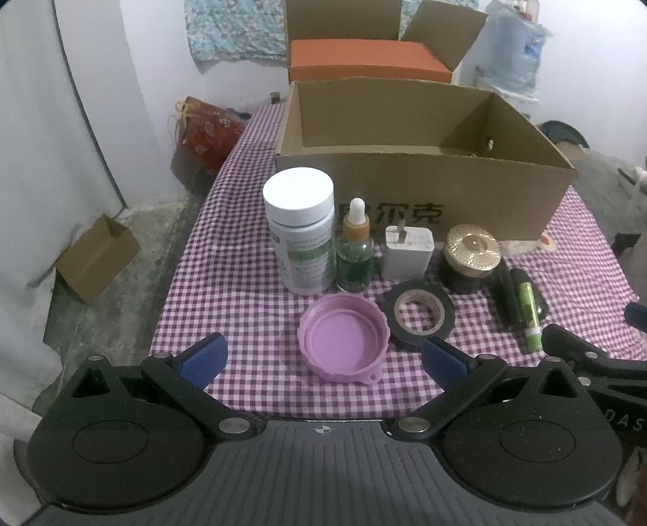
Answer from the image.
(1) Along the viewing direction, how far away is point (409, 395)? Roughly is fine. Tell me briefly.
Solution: Looks like 8 inches.
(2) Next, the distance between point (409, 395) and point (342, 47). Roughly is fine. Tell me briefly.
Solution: About 31 inches, straight-line.
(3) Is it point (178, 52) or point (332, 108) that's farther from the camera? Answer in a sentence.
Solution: That would be point (178, 52).
